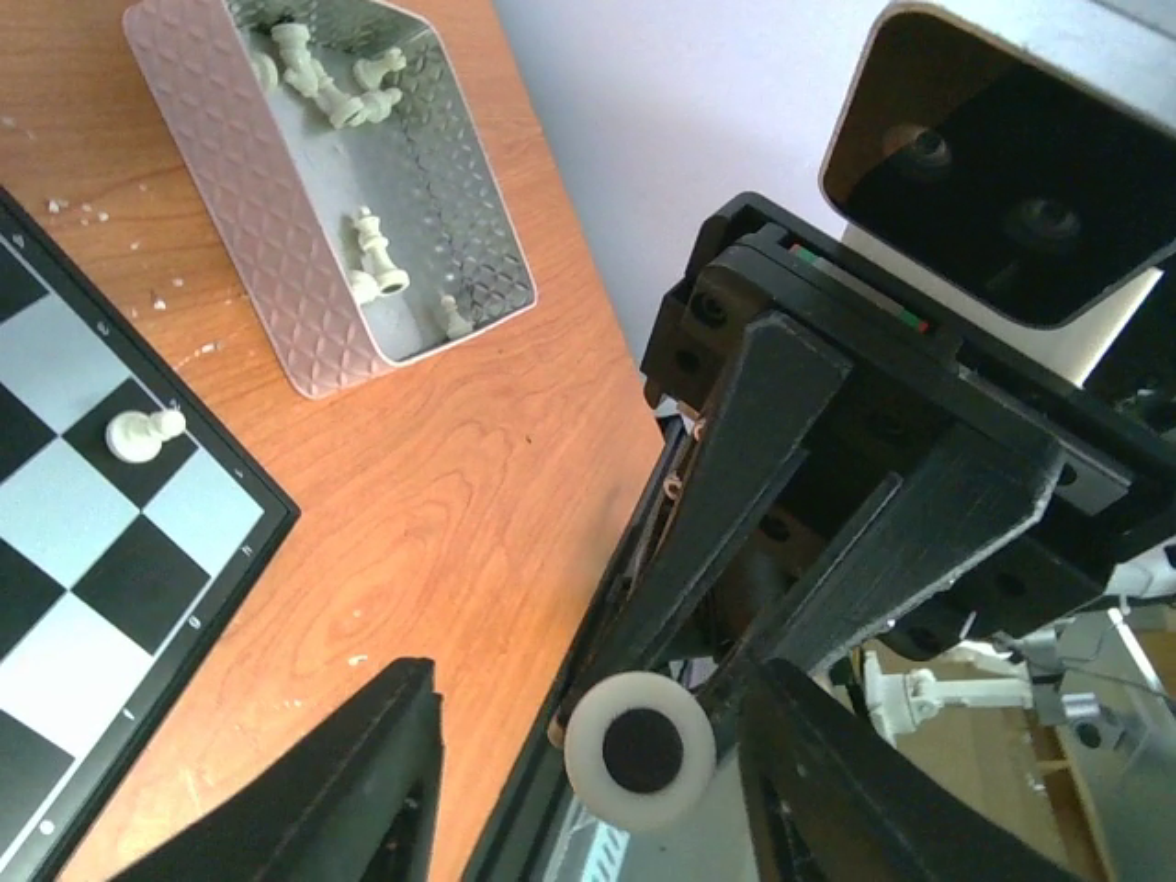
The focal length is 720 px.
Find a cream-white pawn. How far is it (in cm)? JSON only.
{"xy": [136, 436], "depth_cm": 21.9}
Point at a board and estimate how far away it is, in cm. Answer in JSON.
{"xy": [129, 561], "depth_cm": 21.4}
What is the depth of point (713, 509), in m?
0.116
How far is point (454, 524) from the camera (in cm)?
39.1
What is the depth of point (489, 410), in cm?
45.1
